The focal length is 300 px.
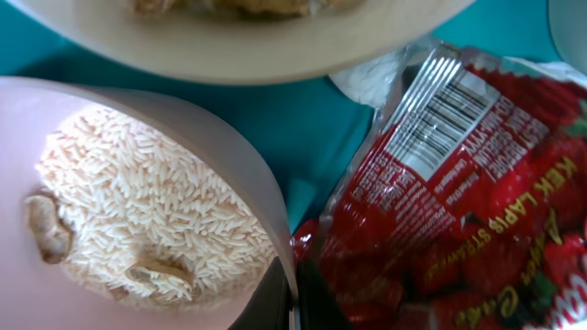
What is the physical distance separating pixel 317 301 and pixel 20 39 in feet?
0.403

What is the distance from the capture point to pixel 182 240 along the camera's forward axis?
10.8 cm

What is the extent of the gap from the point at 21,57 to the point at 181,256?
0.285ft

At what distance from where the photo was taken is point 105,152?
103mm

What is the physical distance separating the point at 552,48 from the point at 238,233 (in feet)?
0.385

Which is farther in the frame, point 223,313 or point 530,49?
point 223,313

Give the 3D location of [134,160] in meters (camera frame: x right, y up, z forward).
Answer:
(-0.056, 0.002, 0.103)

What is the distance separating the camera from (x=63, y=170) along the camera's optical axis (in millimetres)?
105

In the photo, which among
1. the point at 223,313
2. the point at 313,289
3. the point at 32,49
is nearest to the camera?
the point at 313,289

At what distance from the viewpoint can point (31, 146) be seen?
0.332 feet

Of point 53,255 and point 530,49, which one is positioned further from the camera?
point 53,255

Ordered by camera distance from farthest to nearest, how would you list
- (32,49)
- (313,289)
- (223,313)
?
(223,313) → (32,49) → (313,289)

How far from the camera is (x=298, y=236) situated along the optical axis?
0.119m

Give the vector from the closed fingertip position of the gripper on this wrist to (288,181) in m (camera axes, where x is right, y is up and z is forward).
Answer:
(-0.001, 0.028, 0.020)

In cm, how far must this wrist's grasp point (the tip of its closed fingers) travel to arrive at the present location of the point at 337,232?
2.4

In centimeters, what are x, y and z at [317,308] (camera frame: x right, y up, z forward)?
(0.5, -3.0, 6.2)

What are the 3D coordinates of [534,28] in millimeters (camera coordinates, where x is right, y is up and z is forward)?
(71, 40, 87)

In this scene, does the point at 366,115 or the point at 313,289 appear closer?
the point at 313,289

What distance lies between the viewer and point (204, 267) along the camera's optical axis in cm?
11.3

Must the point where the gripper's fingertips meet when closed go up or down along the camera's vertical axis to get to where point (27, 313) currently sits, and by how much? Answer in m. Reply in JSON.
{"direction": "down", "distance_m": 0.021}

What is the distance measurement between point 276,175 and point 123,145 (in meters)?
0.055

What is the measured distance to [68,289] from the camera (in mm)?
118

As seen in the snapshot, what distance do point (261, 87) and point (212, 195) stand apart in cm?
4.2

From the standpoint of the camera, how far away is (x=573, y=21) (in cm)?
7.8

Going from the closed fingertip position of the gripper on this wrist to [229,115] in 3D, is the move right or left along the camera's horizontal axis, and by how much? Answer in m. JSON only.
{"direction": "left", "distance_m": 0.022}

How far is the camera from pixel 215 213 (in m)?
0.108
